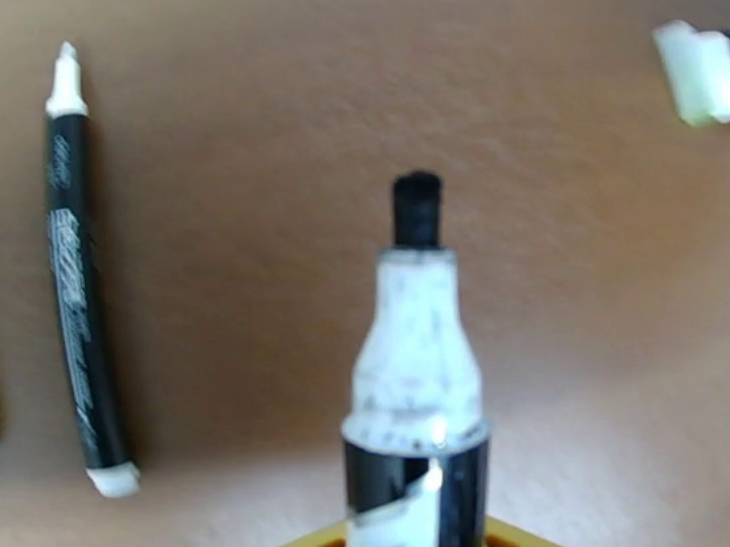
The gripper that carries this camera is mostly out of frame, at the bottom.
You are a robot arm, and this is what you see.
Give me the range from the camera to the pen located at x=110, y=468.
=> 5.0 in
Is the pen located at x=110, y=468 on the gripper's right or left side?
=> Left
